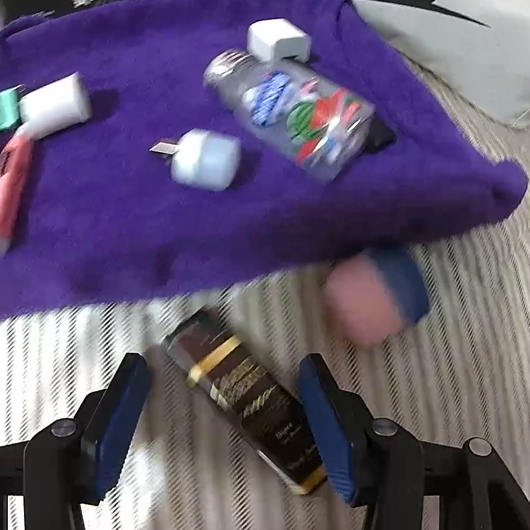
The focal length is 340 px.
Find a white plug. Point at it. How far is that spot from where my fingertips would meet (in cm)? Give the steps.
Where the fingertips would meet: pixel (221, 363), depth: about 13.1 cm
White plug: pixel (204, 160), depth: about 13.2 cm
Ahead = object depth - fingertip depth = 13.2 - 13.1 = 0.1 cm
Right of the fingertips: about -0.7 cm
Down from the fingertips: about -8.0 cm
Distance = sqrt(ahead^2 + right^2 + down^2) = sqrt(0.1^2 + (-0.7)^2 + (-8.0)^2) = 8.0 cm
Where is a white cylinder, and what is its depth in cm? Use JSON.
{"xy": [57, 107], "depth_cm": 14.8}
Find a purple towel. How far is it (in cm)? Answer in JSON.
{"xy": [115, 198], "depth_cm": 14.8}
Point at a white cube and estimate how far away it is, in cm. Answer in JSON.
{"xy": [277, 39], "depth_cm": 16.3}
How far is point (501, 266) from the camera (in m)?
0.14
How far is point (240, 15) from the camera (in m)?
0.20
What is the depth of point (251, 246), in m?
0.11
